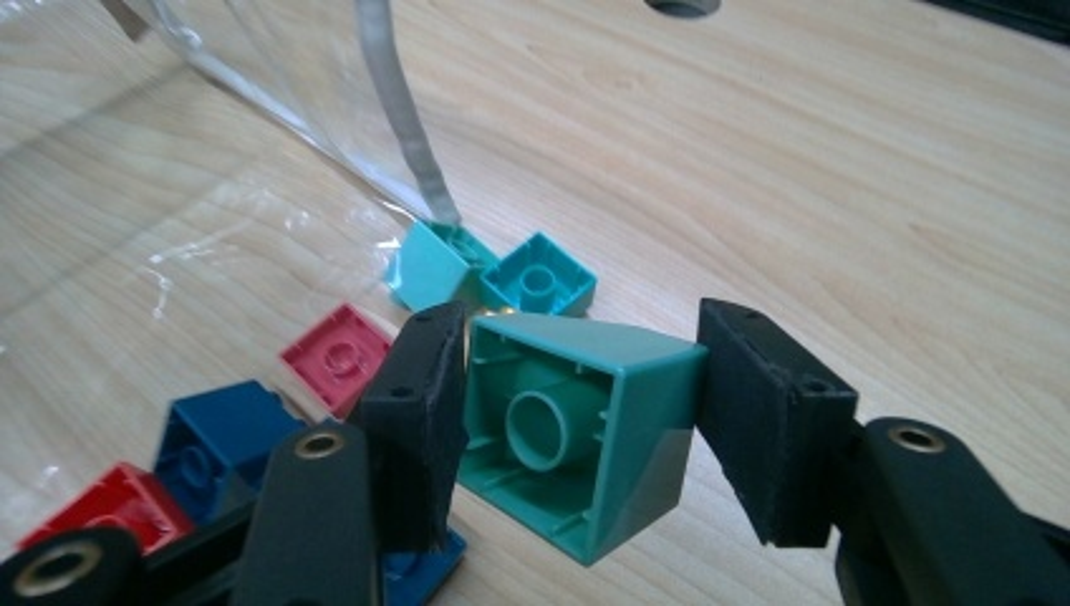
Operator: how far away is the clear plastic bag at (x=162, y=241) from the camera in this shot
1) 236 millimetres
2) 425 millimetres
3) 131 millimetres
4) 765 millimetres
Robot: 1) 236 millimetres
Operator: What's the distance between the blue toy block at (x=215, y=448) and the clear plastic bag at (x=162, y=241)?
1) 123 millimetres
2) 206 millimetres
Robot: 1) 123 millimetres
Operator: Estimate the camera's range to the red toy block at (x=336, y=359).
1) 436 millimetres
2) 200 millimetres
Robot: 2) 200 millimetres
